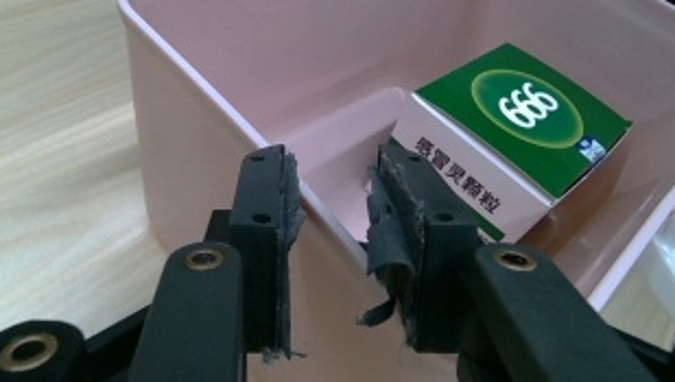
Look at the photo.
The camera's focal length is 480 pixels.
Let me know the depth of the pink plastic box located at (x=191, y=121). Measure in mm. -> Approx. 130 mm
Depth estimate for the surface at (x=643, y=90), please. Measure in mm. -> Approx. 240 mm
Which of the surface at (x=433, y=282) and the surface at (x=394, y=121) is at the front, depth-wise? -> The surface at (x=433, y=282)
